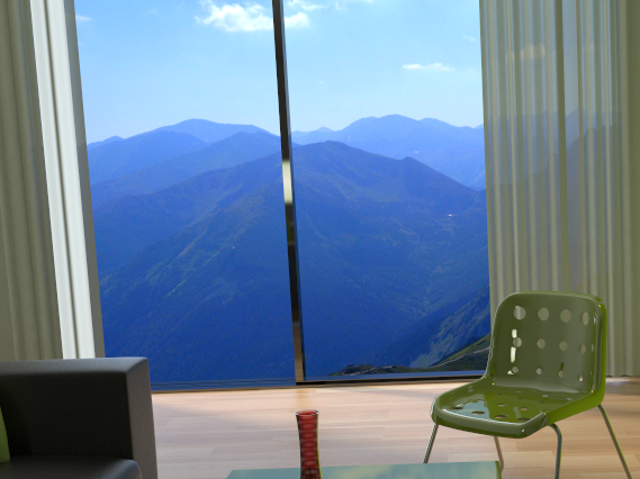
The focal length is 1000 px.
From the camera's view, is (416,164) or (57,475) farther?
(416,164)

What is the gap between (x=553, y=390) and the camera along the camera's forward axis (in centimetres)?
342

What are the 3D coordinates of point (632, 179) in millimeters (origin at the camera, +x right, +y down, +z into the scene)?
(1640, -319, 5130)

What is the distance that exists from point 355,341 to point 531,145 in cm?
688

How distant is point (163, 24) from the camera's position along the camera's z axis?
37.5 feet

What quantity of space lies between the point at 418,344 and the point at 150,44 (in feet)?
15.0

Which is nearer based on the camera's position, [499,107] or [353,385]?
[499,107]

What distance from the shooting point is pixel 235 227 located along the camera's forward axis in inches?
461

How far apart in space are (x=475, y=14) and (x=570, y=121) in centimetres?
646

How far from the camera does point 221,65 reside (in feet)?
37.9

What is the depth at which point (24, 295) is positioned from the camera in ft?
18.4

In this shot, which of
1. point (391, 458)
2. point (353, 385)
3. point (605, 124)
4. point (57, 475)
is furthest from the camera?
point (353, 385)

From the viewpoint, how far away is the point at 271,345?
1184cm

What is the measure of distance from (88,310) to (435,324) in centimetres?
668

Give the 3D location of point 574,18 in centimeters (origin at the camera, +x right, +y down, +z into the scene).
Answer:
(131, -114, 510)

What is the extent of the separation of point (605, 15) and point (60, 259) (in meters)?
3.19

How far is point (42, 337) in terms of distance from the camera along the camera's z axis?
561 centimetres

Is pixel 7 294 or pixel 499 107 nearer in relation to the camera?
pixel 499 107

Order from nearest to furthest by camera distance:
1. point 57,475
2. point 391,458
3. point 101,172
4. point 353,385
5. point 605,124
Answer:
point 57,475 → point 391,458 → point 605,124 → point 353,385 → point 101,172

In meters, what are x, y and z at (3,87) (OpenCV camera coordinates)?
(-1.67, -0.80, 5.52)

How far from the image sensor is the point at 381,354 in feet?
38.8

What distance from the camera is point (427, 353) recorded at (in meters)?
11.7

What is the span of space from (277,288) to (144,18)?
3.36 metres
